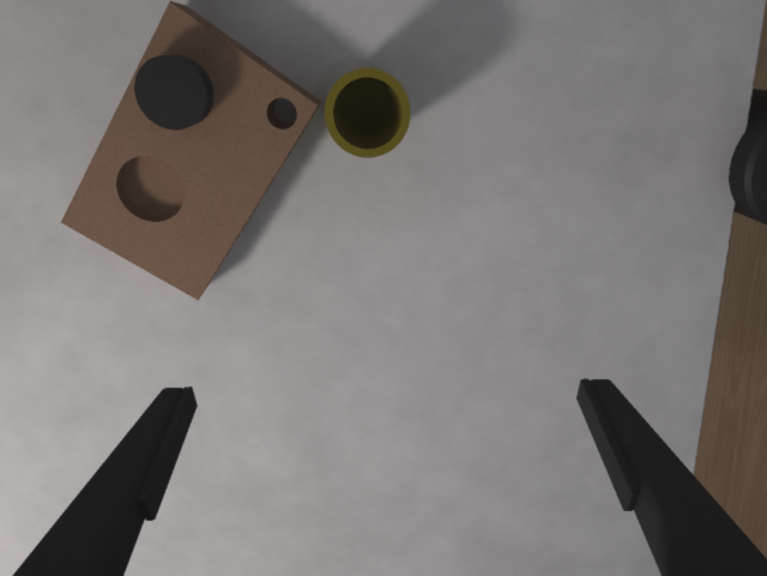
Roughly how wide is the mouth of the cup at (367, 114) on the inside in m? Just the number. 0.04
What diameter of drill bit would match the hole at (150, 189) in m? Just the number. 0.04
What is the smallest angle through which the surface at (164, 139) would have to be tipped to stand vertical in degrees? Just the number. 90
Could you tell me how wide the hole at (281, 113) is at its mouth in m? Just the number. 0.02
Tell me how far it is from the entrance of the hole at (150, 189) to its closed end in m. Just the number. 0.01
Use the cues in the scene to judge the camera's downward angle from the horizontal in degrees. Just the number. 67
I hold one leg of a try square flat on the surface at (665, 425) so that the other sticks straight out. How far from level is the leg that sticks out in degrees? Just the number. 90
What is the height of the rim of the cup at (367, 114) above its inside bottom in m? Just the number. 0.05
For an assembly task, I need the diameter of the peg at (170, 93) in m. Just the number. 0.04
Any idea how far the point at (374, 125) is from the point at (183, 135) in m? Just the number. 0.12
